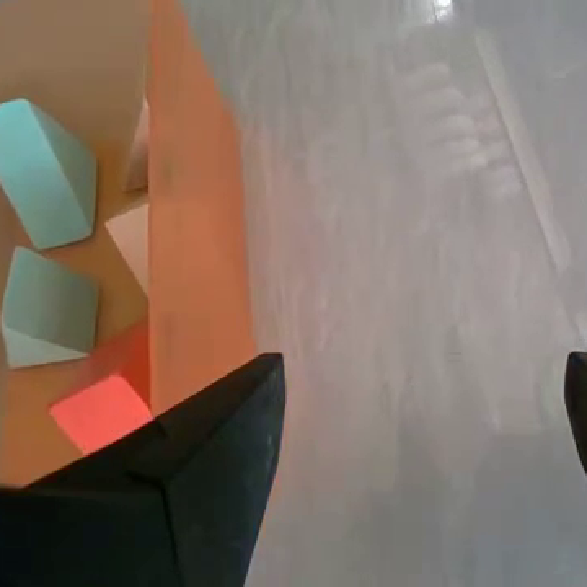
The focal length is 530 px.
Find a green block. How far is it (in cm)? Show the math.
Location: (41, 162)
Endpoints: (4, 189), (84, 145)
Size in the image = sqrt((84 - 4)^2 + (189 - 145)^2) = 91 px
Actual size: about 3.6 cm
Distance from the camera = focal length * actual size / size in the image = 530 * 3.6 / 91 = 21.0 cm
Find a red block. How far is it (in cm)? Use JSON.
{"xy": [103, 410], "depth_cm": 16.9}
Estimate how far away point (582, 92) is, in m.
0.194
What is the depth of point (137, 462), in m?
0.063
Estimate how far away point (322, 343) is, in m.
0.187
